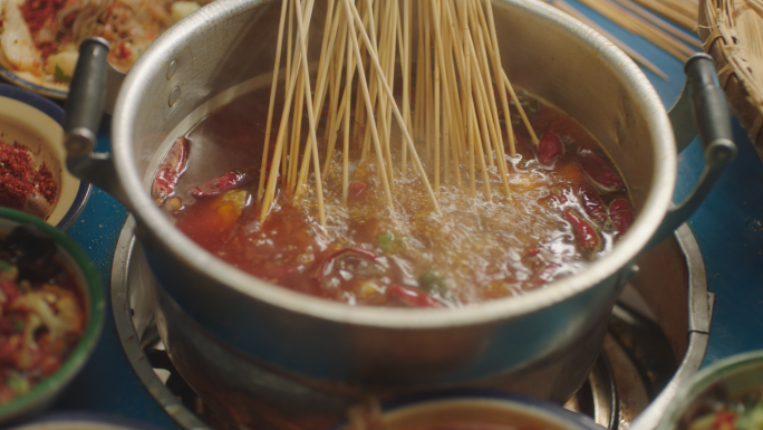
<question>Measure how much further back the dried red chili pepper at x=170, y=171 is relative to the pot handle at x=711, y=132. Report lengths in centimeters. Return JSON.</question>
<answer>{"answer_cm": 9.2}</answer>
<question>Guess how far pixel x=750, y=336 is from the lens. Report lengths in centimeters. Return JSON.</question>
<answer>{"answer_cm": 47.8}</answer>
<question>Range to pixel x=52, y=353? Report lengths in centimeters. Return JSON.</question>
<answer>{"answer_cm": 36.5}</answer>
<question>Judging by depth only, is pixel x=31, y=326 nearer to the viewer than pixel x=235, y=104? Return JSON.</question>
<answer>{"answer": true}</answer>
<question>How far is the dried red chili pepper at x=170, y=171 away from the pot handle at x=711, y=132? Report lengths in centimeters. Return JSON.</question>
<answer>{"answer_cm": 29.3}</answer>
